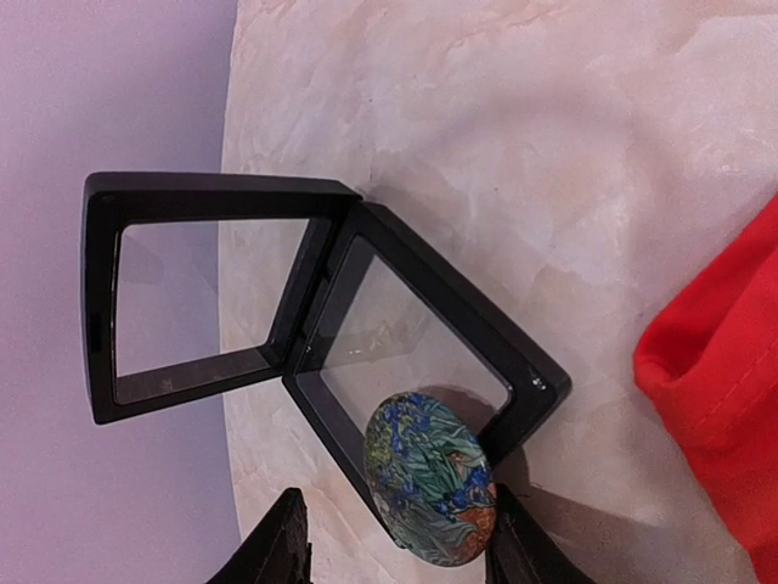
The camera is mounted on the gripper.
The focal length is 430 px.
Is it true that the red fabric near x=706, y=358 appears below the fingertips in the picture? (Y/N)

N

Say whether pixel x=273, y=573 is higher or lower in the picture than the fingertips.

lower

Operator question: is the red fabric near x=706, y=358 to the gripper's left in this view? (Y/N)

N

